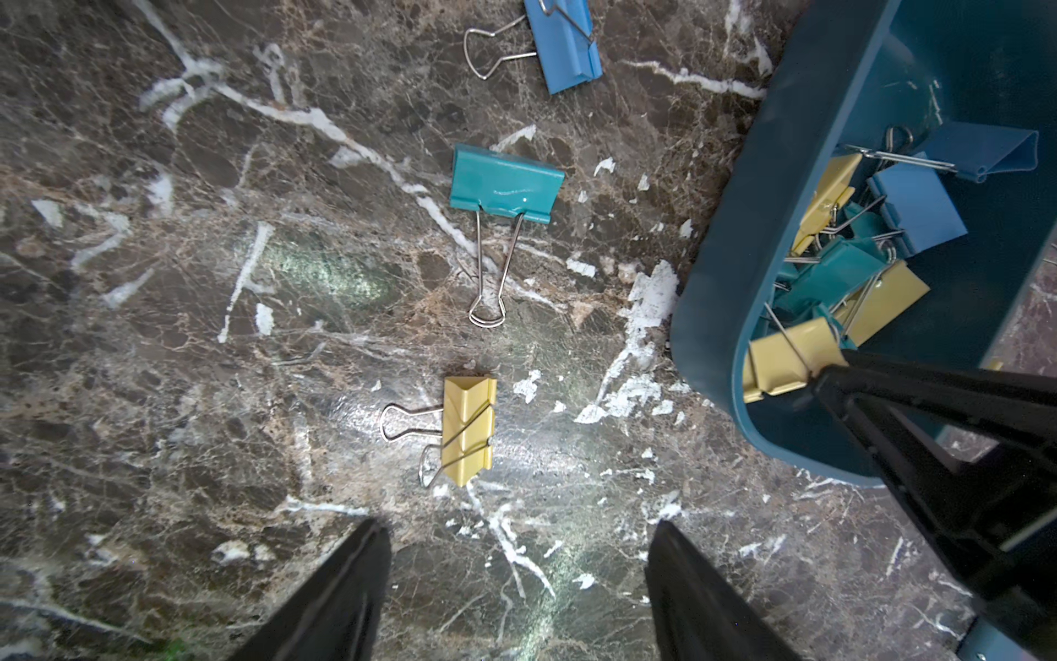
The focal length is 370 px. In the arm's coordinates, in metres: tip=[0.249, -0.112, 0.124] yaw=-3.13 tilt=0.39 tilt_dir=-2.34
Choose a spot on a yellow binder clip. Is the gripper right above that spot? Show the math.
Yellow binder clip: pixel (468, 411)
Going straight down, the gripper lands at: (464, 403)
Gap right in the picture ≈ 0.002 m
Gap up in the picture ≈ -0.005 m
Picture right, in the arm's axes = (cos(yaw), sin(yaw)) = (cos(-3.13), sin(-3.13)) = (-1.000, -0.012)
Picture up, in the arm's axes = (-sin(yaw), cos(yaw)) = (0.012, -1.000)
Move = gap right × picture right + gap up × picture up = 0.002 × (-1.000, -0.012) + (-0.005) × (0.012, -1.000) = (-0.002, 0.005) m
Goal = tip + move = (0.249, -0.112) + (-0.002, 0.005) = (0.247, -0.107) m
Length of the move = √((-0.002)² + 0.005²) = 0.005 m
Lined up (within 0.02 m)? 0.005 < 0.02, so yes
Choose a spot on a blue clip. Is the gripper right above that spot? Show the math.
Blue clip: pixel (567, 49)
Going straight down, the gripper lands at: (464, 403)
Gap right in the picture ≈ 0.052 m
Gap up in the picture ≈ 0.150 m
Picture right, in the arm's axes = (cos(yaw), sin(yaw)) = (cos(-3.13), sin(-3.13)) = (-1.000, -0.012)
Picture up, in the arm's axes = (-sin(yaw), cos(yaw)) = (0.012, -1.000)
Move = gap right × picture right + gap up × picture up = 0.052 × (-1.000, -0.012) + 0.150 × (0.012, -1.000) = (-0.050, -0.151) m
Goal = tip + move = (0.249, -0.112) + (-0.050, -0.151) = (0.199, -0.263) m
Length of the move = √((-0.050)² + (-0.151)²) = 0.159 m
Lined up (within 0.02 m)? 0.159 ≥ 0.02, so no
